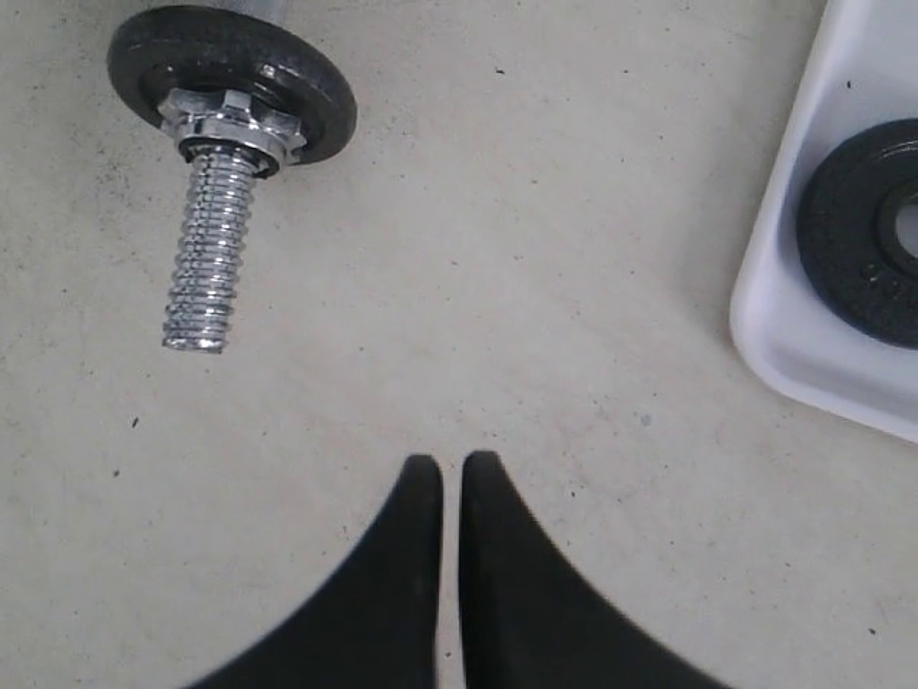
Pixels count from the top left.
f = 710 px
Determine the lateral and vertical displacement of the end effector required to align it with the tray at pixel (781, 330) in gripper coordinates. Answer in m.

right 0.134 m; down 0.035 m

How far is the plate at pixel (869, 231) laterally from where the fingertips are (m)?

right 0.165 m

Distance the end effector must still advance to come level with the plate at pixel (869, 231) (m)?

about 0.170 m

